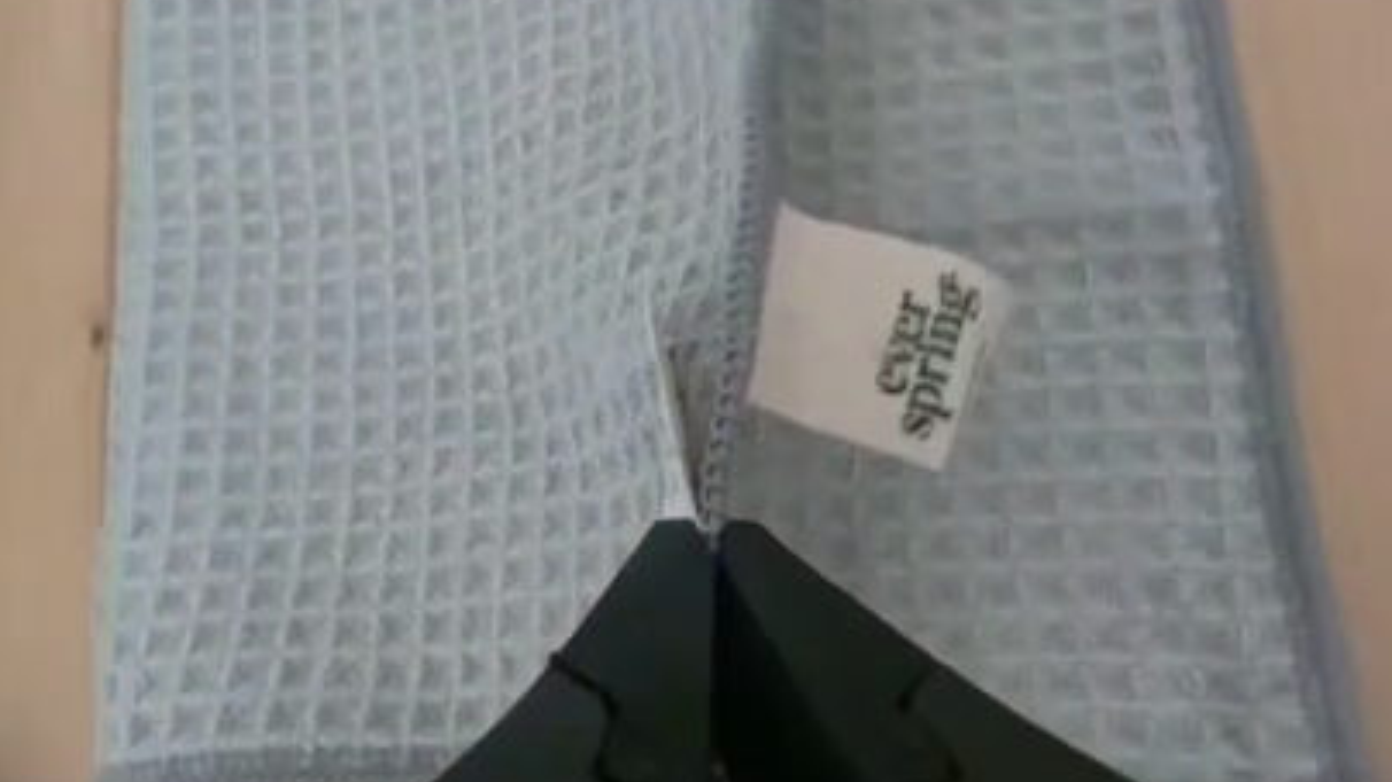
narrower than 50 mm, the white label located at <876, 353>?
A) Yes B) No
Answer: A
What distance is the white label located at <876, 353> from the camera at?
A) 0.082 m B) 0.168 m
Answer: B
